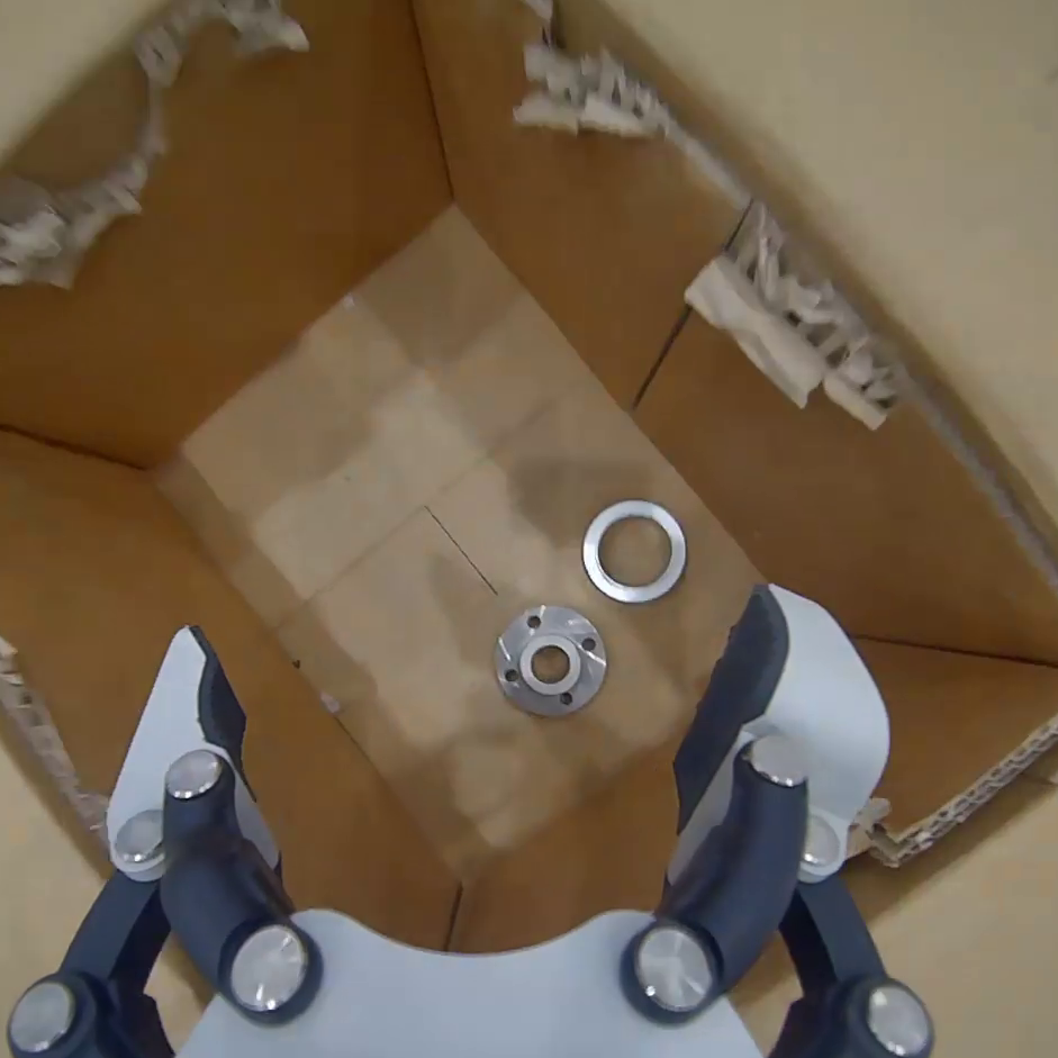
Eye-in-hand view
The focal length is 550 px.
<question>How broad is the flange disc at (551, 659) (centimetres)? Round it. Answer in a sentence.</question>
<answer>The breadth of the flange disc at (551, 659) is about 6 cm.</answer>
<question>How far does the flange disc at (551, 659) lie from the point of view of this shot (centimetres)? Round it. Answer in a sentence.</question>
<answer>The estimated depth of the flange disc at (551, 659) from the camera is 28 cm.</answer>
